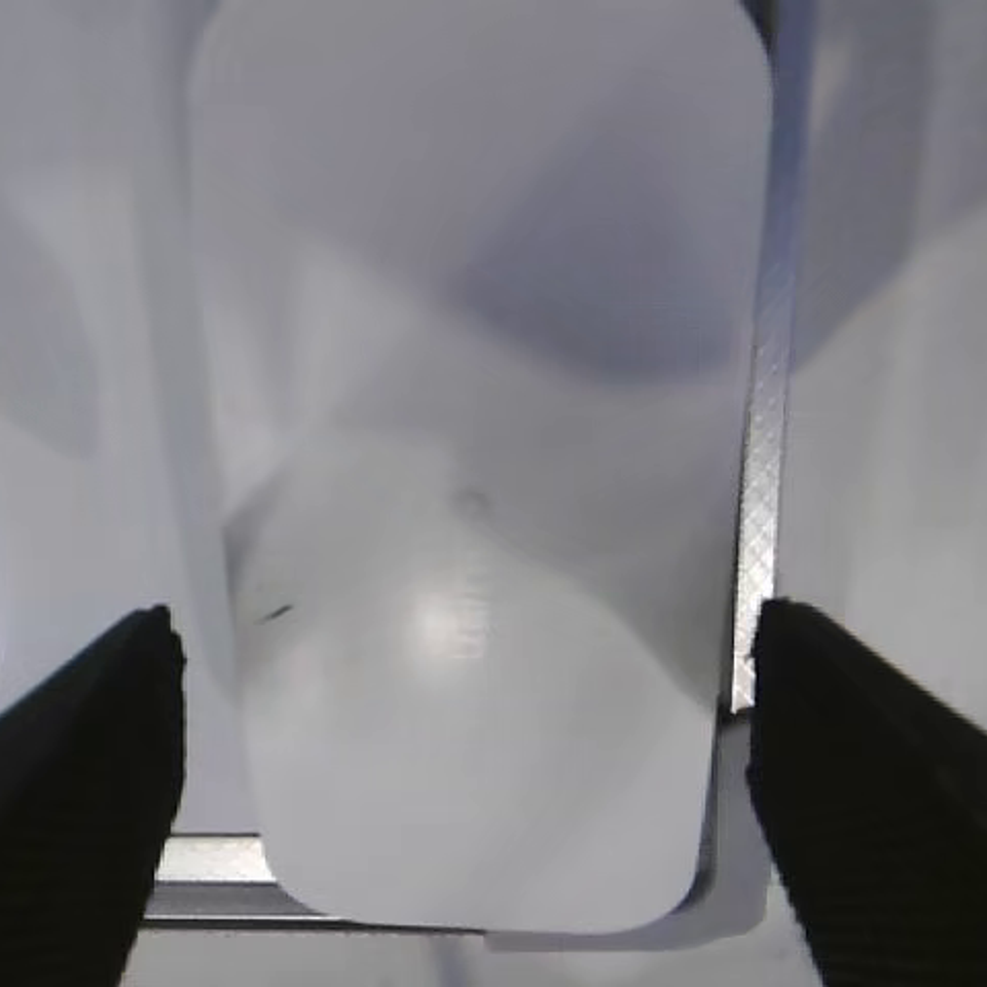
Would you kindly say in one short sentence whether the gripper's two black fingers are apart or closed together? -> The two black fingers are apart.
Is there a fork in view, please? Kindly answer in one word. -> No
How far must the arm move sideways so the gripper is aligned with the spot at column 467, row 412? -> Right: 0.1 cm.
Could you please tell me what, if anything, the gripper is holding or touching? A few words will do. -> Nothing that can be clearly seen
